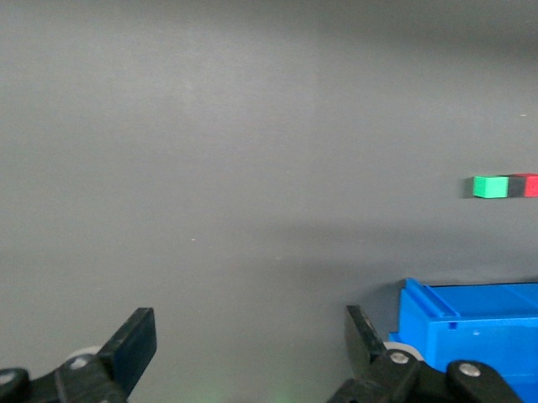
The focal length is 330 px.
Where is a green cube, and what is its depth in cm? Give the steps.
Location: (488, 186)
Opposite edges: (490, 176), (490, 197)
Size in pixels = 197 - 176 = 21 px
Physical size ≈ 3.7 cm
Distance from the camera = focal length · physical size / size in pixels = 330 · 3.7 / 21 = 58.1 cm
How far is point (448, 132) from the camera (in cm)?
56.6
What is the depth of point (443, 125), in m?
0.564
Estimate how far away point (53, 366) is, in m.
0.631
